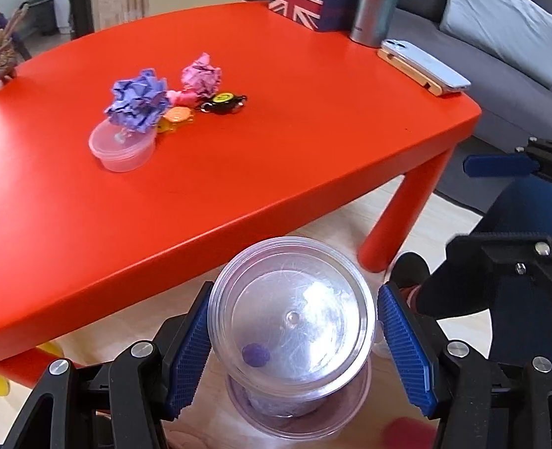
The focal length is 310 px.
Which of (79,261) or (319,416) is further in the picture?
(319,416)

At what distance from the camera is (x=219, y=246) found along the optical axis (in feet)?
0.70

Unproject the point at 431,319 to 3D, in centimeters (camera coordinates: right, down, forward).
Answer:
(5.0, 3.2, 8.7)

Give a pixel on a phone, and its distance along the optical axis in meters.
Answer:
(426, 68), 0.353 meters

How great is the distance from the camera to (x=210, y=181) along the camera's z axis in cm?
22.7

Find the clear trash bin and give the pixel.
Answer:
[297,411]

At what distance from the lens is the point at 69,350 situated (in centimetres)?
53.7

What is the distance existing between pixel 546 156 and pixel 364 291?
16.8 cm

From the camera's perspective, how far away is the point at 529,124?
55.5 centimetres

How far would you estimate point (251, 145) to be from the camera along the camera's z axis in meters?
0.25

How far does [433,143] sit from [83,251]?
1.164 ft

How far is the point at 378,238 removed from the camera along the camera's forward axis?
650 millimetres

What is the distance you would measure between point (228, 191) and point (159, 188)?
0.177ft

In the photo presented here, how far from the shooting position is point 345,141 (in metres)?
0.27

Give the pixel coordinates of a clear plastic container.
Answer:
[292, 319]

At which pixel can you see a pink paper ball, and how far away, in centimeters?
(200, 73), 26.6 centimeters

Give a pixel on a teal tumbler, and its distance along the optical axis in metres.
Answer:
[376,1], 0.367 metres

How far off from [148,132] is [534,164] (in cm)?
29.0

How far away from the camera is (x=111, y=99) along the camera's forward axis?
286mm

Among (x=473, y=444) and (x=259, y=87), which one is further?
(x=259, y=87)

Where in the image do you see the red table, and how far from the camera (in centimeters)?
[247, 155], 24.7 centimeters

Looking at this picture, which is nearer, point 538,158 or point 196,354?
point 196,354

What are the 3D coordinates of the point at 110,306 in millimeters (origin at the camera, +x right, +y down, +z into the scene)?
(-120, 59, 192)
